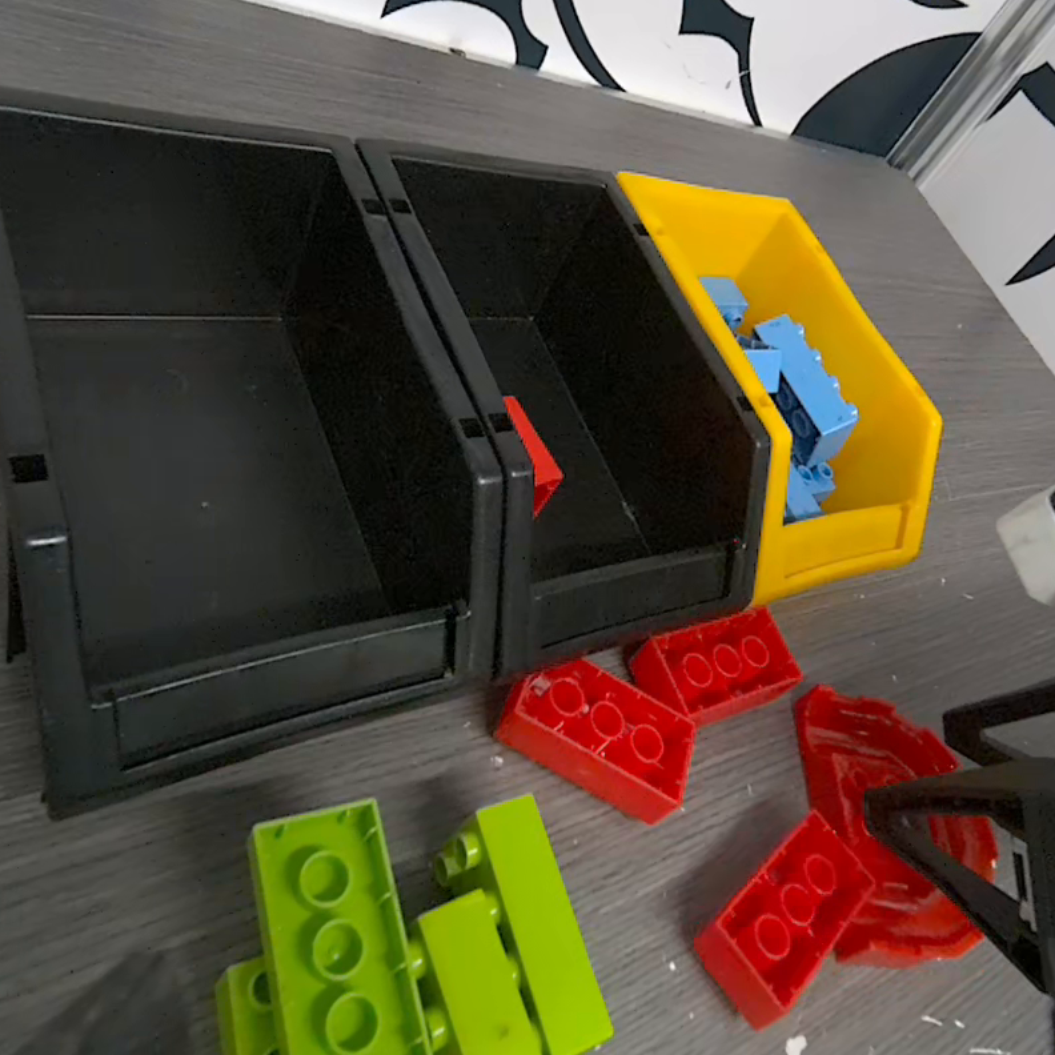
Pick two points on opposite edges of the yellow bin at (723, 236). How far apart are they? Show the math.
Real size ≈ 18.7 cm
Edge pixels: (746, 194), (866, 571)
Apparent size = √((866 - 746)² + (571 - 194)²) = 396 px
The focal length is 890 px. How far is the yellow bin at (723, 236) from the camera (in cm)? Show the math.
Distance from the camera = focal length · real size / apparent size = 890 · 18.7 / 396 = 42.0 cm
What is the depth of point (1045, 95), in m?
0.79
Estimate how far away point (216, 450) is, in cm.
31.5
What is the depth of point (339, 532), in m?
0.32
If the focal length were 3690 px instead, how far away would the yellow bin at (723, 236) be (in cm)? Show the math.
Distance from the camera = focal length · real size / apparent size = 3690 · 18.7 / 396 = 174.2 cm
